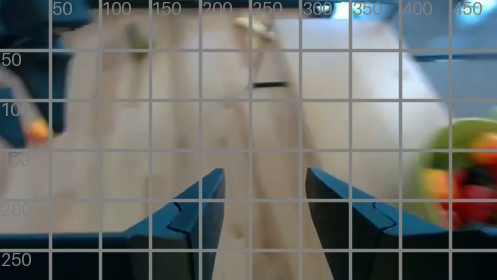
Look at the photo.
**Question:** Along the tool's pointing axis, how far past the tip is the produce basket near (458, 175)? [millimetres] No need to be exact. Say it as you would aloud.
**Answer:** Ninety-two millimetres.

